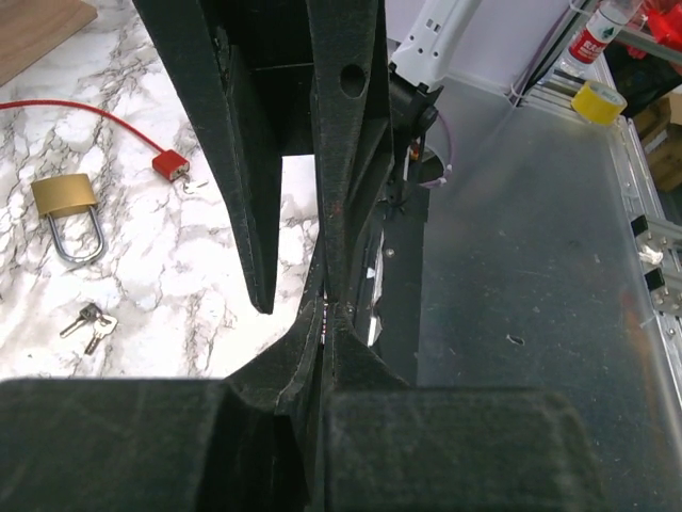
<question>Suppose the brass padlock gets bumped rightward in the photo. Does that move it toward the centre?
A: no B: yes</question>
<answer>B</answer>
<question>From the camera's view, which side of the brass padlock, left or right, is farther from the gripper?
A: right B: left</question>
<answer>B</answer>
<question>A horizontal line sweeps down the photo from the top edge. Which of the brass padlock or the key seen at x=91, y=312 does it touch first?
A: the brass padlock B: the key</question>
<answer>A</answer>
